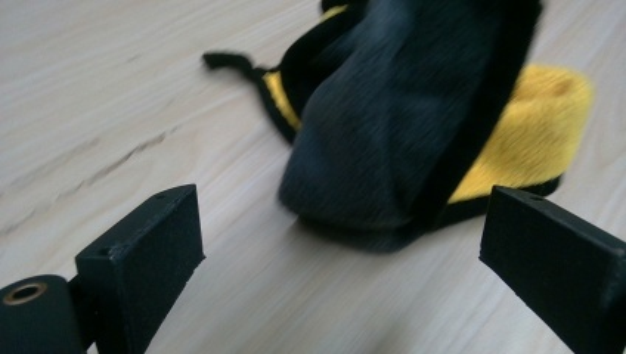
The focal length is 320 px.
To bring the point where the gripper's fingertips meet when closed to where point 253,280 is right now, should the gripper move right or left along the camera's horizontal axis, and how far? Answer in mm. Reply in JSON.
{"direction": "left", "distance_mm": 36}

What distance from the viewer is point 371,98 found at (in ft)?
0.347

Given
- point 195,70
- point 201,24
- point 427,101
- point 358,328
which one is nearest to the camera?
point 427,101

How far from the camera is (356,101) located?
0.107 m

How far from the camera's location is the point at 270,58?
0.231 m

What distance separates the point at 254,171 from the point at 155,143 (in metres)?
0.062

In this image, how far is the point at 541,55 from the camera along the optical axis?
23.8 cm

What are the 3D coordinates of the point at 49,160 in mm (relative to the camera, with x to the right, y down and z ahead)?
(-147, -10, 177)

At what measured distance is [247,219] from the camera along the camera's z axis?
0.519ft

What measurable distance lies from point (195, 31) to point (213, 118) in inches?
3.90

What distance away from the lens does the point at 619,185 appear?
17.2 cm

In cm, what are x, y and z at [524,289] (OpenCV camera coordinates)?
(5.3, 2.8, 8.0)

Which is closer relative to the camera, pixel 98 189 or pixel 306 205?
pixel 306 205

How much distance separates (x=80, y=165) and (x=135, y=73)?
8.0cm

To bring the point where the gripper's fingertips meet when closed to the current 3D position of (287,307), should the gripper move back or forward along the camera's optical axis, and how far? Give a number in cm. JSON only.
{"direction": "forward", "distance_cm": 2.2}

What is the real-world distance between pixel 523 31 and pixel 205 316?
0.152 meters

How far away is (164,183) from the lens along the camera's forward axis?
0.554 ft

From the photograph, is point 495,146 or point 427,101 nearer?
point 427,101

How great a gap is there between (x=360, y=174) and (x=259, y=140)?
0.089 metres

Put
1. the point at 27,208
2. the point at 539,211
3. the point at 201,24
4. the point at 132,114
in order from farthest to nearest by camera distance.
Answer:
the point at 201,24 > the point at 132,114 > the point at 27,208 > the point at 539,211

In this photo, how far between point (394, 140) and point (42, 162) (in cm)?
18.9

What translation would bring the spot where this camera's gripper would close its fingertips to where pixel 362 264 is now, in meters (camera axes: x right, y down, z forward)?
(0.013, 0.032, 0.033)

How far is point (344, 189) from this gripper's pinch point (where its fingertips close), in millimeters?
9

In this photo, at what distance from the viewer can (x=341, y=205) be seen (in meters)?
0.126

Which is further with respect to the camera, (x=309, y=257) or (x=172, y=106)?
(x=172, y=106)

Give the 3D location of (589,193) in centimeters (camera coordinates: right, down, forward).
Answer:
(14.7, 0.9, 16.9)

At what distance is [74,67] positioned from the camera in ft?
0.732
